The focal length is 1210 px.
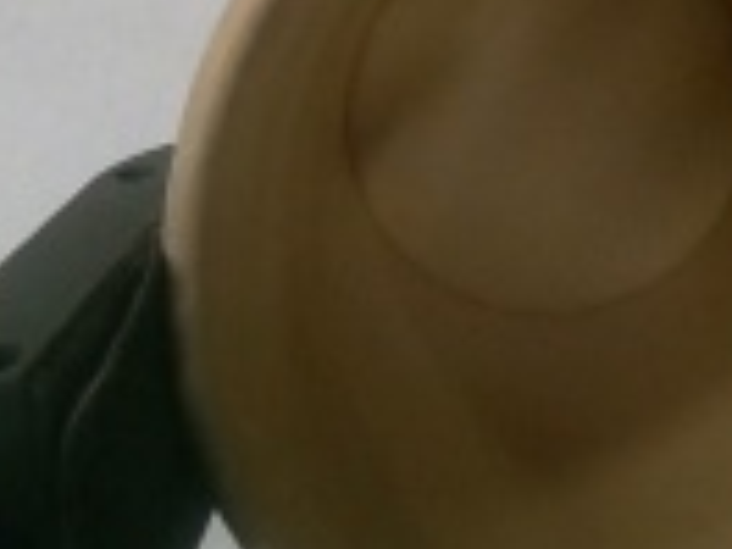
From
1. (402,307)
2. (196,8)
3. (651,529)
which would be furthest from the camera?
(196,8)

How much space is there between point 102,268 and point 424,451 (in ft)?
0.122

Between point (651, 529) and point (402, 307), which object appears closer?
point (651, 529)

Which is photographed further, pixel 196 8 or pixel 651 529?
pixel 196 8

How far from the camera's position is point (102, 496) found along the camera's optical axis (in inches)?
2.82

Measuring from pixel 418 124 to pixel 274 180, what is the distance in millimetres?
60

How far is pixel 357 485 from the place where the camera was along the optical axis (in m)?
0.091

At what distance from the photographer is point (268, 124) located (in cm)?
8.7

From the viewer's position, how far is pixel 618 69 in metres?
0.148

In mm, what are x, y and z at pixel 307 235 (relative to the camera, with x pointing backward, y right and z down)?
(-109, -5, -4)

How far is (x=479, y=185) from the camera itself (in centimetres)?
15.4

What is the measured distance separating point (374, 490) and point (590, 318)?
0.219ft

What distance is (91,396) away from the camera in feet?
0.227

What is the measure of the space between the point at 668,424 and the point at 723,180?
0.049 meters

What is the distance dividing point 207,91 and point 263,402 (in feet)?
0.073

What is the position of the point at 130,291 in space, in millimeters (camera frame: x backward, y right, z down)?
(-76, -14, 1)

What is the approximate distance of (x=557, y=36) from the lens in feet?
0.483

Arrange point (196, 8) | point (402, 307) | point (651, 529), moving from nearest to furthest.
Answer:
point (651, 529), point (402, 307), point (196, 8)

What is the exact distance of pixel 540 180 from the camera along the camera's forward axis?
6.04 inches

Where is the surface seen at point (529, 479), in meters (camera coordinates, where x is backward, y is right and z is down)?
(-0.104, 0.014, 0.017)

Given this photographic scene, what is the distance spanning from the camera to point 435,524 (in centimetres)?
9.4

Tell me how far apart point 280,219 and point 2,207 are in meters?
0.082

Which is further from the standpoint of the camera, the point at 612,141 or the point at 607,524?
the point at 612,141
